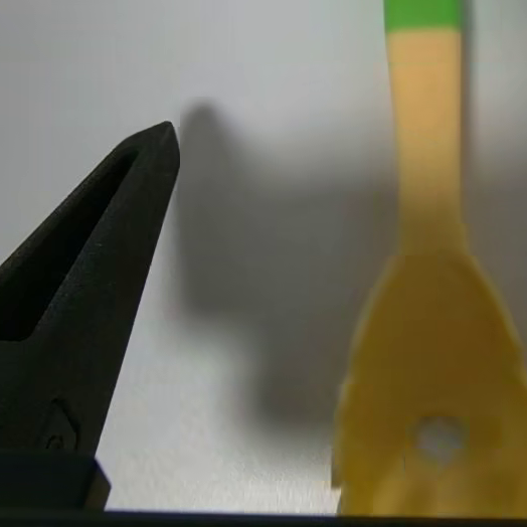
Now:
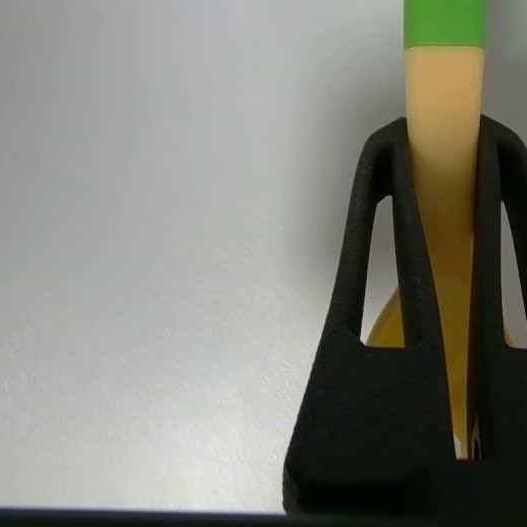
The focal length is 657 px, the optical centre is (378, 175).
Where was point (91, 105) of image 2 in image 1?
[99, 139]
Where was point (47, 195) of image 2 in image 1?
hidden
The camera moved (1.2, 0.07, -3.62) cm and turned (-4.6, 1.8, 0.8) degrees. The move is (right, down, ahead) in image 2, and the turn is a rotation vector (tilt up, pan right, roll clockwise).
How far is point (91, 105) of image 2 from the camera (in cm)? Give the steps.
Match in image 1: (99, 139)
Lens distortion: small
Without the rotation = (99, 139) rotated by (4.6, -1.8, -0.8) degrees = (71, 89)
Disparity in x = 71 - 91 = -20 px
Pixels from centre = 71 - 378 = -307 px
Depth = (focal length · move right - pixels from centre · move ahead) / disparity = (657 · 1.2 - (-307) · (-3.62)) / (-20) = (788.4 - 1111.34) / (-20) = -322.94 / (-20) = 16.1 cm
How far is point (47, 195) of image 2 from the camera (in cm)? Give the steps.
Match in image 1: hidden, so can't triangulate
Depth by eye ≈ 16.6 cm
